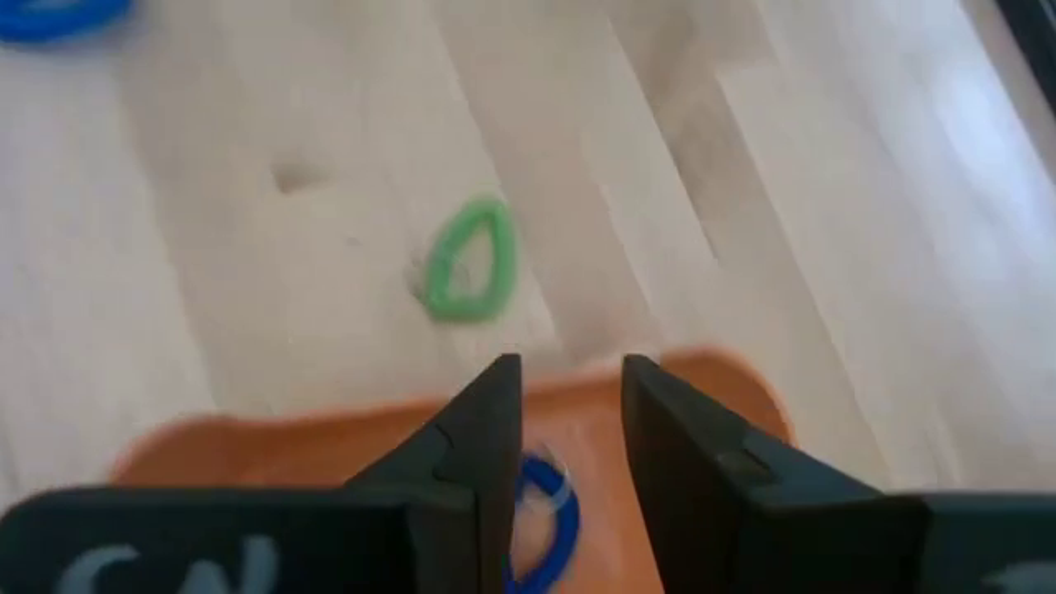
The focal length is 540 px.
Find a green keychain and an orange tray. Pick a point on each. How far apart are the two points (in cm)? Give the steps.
Green keychain: at (485, 213), depth ≈ 25.0 cm
Orange tray: at (215, 451), depth ≈ 17.0 cm
Gap in the image plane ≈ 11.9 cm
Depth gap = 25.0 − 17.0 = 8.0 cm
Distance = √(gap in the image plane² + depth gap²) = √(11.9² + 8.0²) = 14.3 cm
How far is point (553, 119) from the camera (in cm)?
26.9
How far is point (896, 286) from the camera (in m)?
0.294
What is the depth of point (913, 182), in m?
0.310
